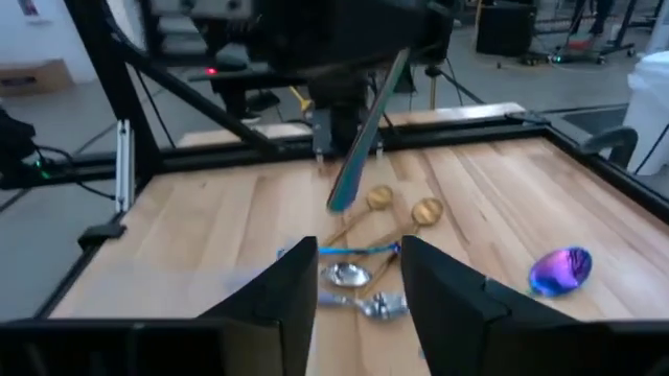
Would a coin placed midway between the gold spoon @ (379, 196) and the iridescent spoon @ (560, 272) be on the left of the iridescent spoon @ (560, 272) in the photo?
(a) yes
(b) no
a
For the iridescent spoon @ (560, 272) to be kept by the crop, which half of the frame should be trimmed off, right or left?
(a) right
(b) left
b
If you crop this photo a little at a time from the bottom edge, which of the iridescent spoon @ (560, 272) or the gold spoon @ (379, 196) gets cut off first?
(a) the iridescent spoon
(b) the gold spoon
a
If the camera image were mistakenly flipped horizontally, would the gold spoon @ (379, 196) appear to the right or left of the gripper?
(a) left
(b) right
a
